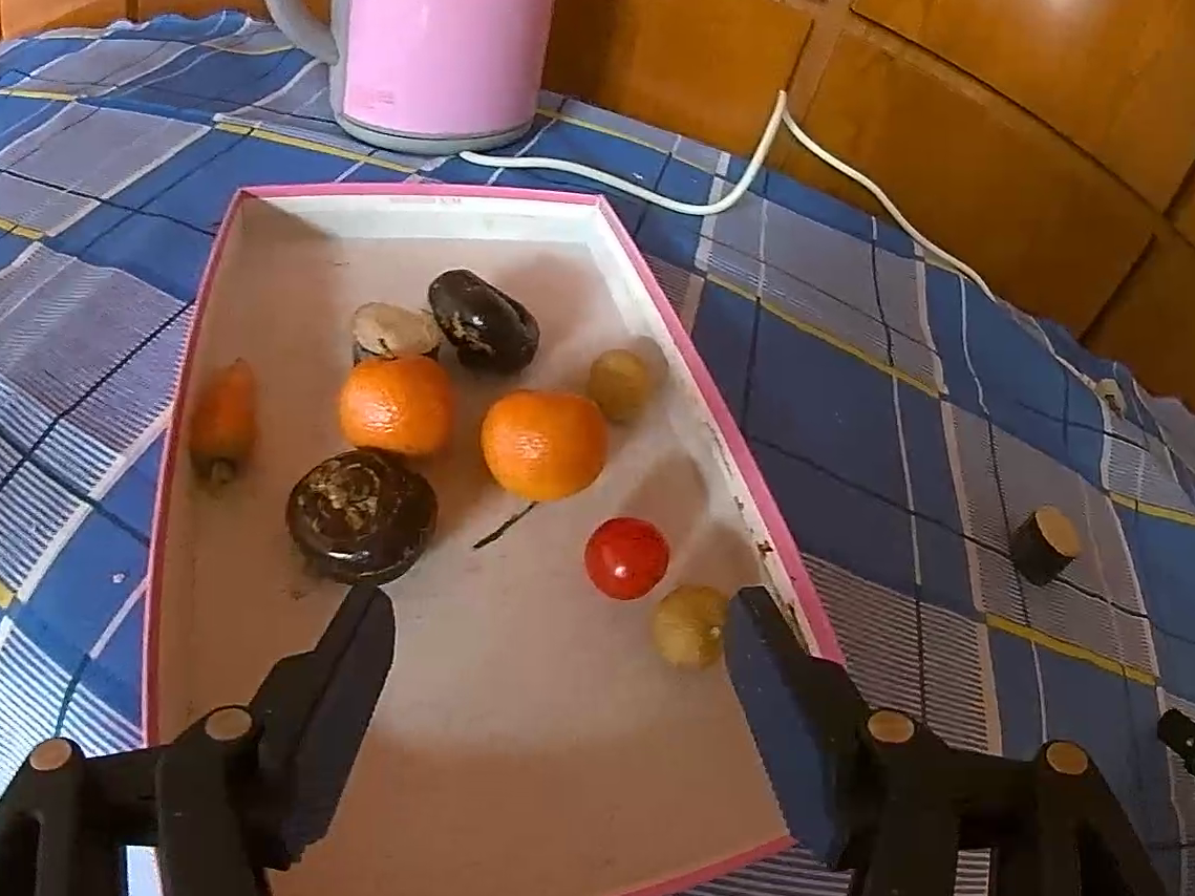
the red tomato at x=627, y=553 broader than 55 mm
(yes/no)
No.
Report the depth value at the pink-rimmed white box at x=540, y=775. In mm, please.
157 mm.
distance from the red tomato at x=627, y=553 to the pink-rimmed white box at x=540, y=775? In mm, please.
70 mm.
